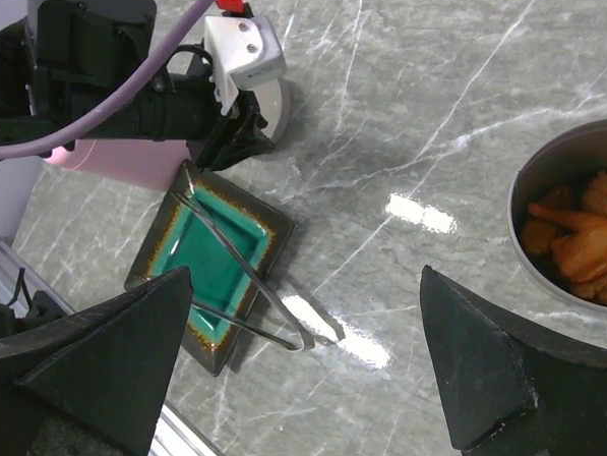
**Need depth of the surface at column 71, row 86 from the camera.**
Maybe 11in.

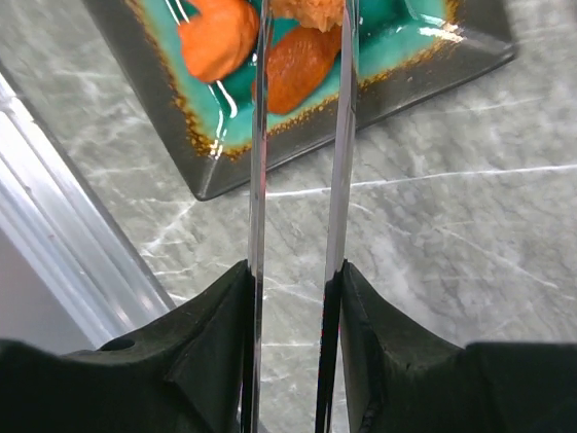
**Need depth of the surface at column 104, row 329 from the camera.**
Maybe 14in.

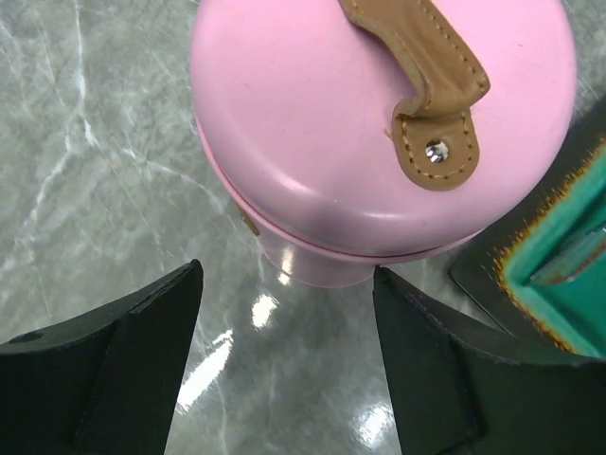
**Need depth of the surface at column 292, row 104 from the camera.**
Maybe 4in.

